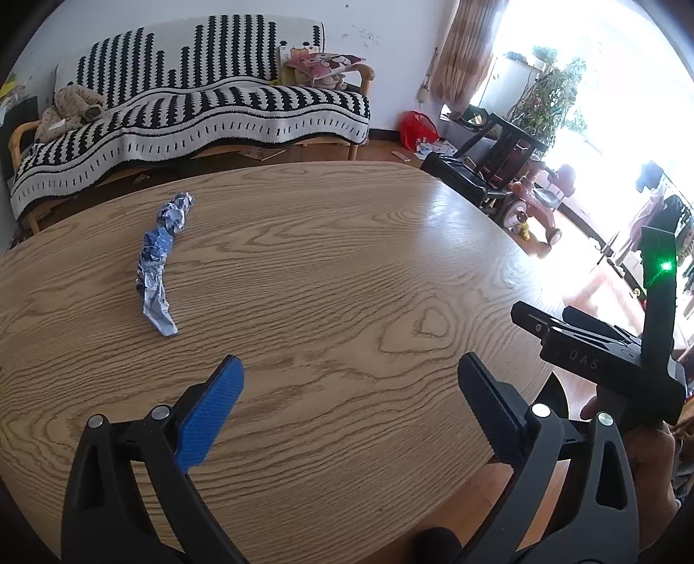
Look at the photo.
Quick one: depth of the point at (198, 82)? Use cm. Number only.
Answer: 90.3
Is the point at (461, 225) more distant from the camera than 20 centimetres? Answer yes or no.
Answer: yes
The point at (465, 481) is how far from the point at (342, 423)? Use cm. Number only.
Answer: 12.6
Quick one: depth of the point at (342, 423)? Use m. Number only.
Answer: 0.193
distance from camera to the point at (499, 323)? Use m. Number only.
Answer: 0.302
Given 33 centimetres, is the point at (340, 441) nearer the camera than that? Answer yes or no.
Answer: yes
